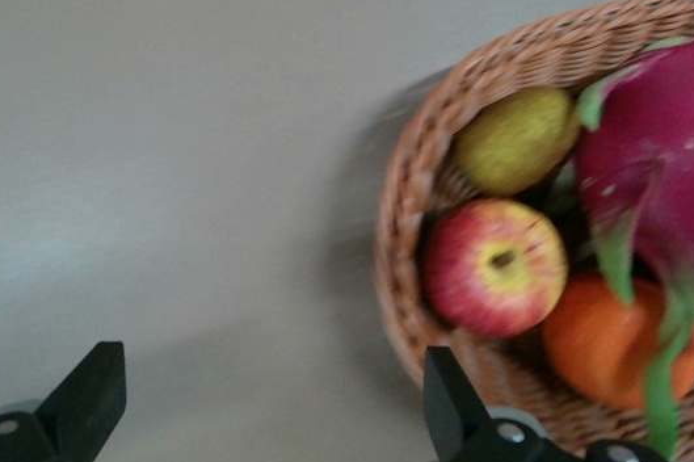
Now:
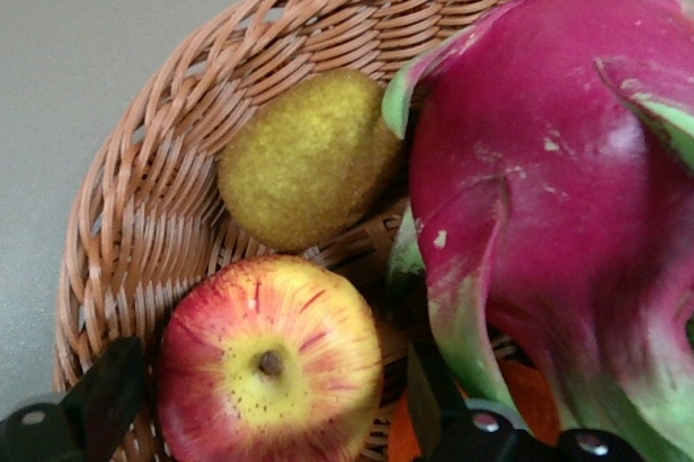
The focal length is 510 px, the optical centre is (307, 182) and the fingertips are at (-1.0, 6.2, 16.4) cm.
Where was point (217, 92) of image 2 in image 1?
[470, 99]
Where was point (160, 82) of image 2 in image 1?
[443, 94]
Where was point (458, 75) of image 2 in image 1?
[628, 95]
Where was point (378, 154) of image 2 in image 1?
[569, 141]
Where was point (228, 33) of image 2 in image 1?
[484, 63]
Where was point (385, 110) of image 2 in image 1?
[580, 116]
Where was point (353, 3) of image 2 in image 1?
[559, 45]
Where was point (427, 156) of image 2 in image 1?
[601, 143]
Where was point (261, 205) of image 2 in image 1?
[496, 169]
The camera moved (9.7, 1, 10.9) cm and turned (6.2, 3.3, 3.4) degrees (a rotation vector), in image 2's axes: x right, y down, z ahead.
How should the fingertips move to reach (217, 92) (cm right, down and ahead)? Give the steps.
Same point in image 1: (470, 99)
Lens distortion: small
Without the rotation = (470, 99) rotated by (-6.2, -3.3, -3.4) degrees = (433, 147)
Parallax in x = 433 - 217 = 216 px
Pixels from centre = 433 - 307 = 126 px
Depth = (focal length * move right - pixels from centre * move ahead) / parallax = (510 * 9.7 - 126 * 10.9) / 216 = (4947 - 1373.4) / 216 = 3573.6 / 216 = 16.5 cm
Right of the camera = (x - centre x) * depth / focal length = (217 - 307) * 16.5 / 510 = -2.9 cm
Down from the camera = (y - centre y) * depth / focal length = (92 - 182) * 16.5 / 510 = -2.9 cm
From the fingertips = (right, down, depth) - fingertips = (-2.9, -2.9, 16.5) - (-1.0, 6.2, 16.4) = (-1.9, -9.1, 0.1) cm
Is that point where the fingertips would close? no
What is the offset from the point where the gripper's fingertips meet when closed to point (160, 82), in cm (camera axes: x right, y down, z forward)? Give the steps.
Same point in image 1: (443, 94)
Lens distortion: small
Without the rotation = (443, 94) rotated by (-6.2, -3.3, -3.4) degrees = (407, 144)
Parallax in x = 407 - 160 = 247 px
Pixels from centre = 407 - 307 = 100 px
Depth = (focal length * move right - pixels from centre * move ahead) / parallax = (510 * 9.7 - 100 * 10.9) / 247 = (4947 - 1090) / 247 = 3857 / 247 = 15.6 cm
Right of the camera = (x - centre x) * depth / focal length = (160 - 307) * 15.6 / 510 = -4.5 cm
Down from the camera = (y - centre y) * depth / focal length = (82 - 182) * 15.6 / 510 = -3.1 cm
From the fingertips = (right, down, depth) - fingertips = (-4.5, -3.1, 15.6) - (-1.0, 6.2, 16.4) = (-3.5, -9.3, -0.8) cm
Is that point where the fingertips would close? no
